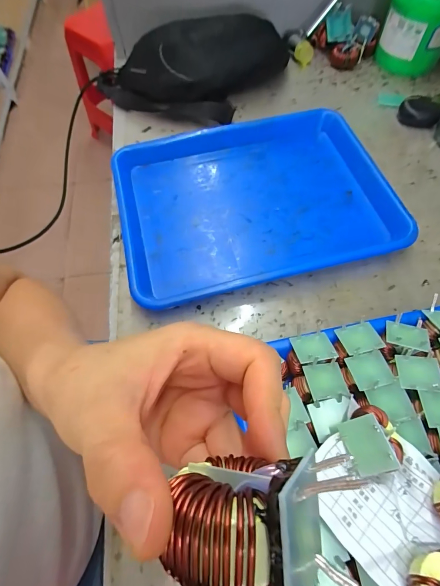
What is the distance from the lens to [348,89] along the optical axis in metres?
0.50

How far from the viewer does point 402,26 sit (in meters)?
0.45

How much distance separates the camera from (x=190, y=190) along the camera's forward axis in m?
0.42

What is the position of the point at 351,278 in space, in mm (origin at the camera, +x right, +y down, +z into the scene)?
(152, -17, 356)

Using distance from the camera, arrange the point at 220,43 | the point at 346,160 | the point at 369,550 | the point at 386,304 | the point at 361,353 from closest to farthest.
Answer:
1. the point at 369,550
2. the point at 361,353
3. the point at 386,304
4. the point at 346,160
5. the point at 220,43

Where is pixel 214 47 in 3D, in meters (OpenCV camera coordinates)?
(-0.009, -0.387, 0.469)

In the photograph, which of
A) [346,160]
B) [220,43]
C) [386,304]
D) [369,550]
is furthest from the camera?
[220,43]

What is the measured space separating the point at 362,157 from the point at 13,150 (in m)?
1.93

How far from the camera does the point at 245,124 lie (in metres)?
0.43

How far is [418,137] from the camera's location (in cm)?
43.8

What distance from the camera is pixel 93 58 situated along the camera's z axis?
1.21 metres

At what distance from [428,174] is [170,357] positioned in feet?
1.51

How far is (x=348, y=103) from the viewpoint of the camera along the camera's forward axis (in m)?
0.49

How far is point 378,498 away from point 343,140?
41.5 cm

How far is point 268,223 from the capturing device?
387mm

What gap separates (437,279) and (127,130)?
19.50 inches

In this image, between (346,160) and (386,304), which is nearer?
(386,304)

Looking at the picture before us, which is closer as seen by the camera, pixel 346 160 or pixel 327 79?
pixel 346 160

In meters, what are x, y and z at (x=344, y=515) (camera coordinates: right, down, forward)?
(0.084, 0.150, 0.216)

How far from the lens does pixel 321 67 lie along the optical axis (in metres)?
0.52

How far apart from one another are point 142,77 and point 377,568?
652 millimetres

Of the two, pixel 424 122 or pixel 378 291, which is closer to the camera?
pixel 378 291

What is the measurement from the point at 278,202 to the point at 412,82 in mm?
343
